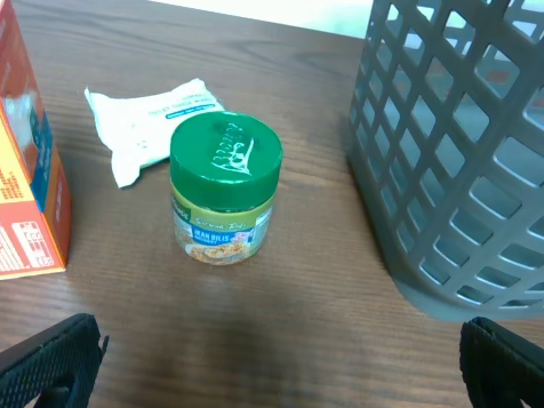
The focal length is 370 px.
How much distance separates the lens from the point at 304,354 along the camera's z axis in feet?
0.734

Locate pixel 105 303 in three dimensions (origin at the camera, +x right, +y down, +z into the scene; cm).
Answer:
(-10.1, 6.1, 22.7)

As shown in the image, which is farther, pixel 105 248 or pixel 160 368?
pixel 105 248

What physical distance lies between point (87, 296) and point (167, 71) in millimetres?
280

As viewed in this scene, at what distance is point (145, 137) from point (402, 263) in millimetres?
211

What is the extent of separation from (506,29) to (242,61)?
14.35 inches

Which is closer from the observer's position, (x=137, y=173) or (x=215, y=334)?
(x=215, y=334)

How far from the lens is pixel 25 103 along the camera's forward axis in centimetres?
18.8

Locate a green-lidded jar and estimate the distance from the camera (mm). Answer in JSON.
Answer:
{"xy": [225, 186], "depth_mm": 198}

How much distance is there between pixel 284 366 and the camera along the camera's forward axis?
0.712 feet

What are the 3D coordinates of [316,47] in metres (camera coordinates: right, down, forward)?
(0.062, -0.220, 0.520)

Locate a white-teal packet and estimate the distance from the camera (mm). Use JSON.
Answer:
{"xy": [151, 113], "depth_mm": 298}

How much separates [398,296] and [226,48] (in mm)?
374

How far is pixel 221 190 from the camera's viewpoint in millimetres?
201

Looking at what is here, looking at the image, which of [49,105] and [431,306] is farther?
[49,105]

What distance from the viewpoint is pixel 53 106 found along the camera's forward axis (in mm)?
346

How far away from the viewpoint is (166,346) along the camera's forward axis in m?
0.215

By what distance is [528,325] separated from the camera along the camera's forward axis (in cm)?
26.0

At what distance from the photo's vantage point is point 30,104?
0.194 m
